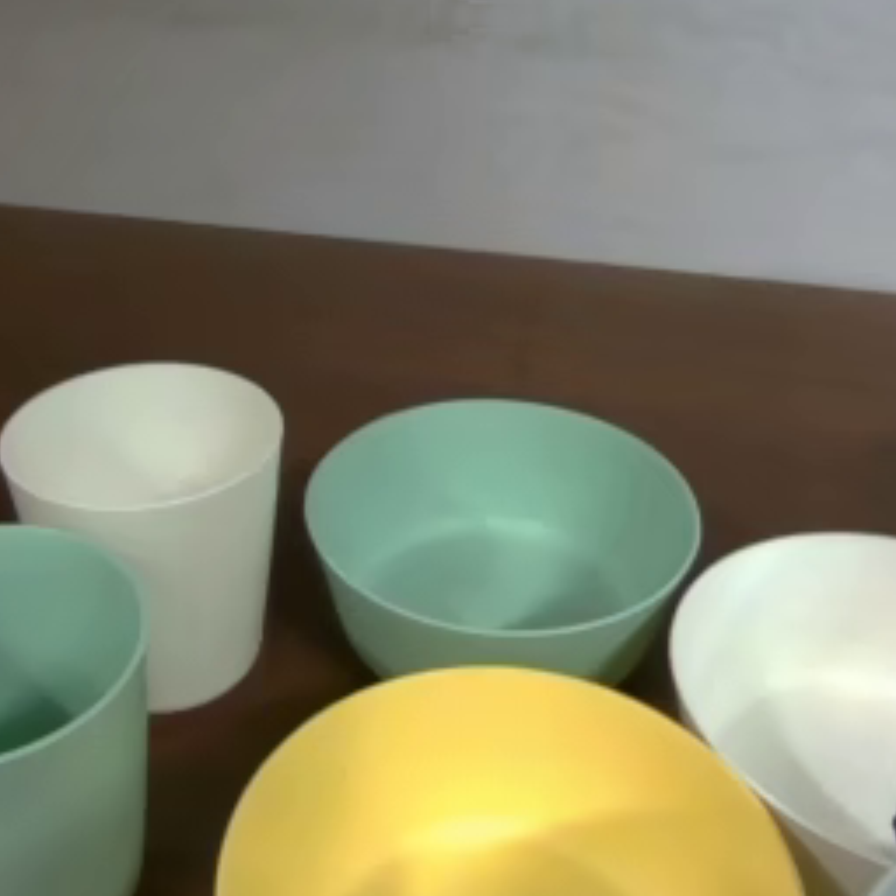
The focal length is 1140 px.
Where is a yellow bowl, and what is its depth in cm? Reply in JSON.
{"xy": [502, 848], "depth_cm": 28.7}
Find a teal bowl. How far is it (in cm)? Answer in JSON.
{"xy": [502, 519], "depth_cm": 41.0}
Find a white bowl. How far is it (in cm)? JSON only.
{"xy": [845, 631], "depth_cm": 34.1}
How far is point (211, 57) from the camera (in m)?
0.630
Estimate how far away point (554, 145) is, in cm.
60.3
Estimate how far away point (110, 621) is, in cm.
26.7
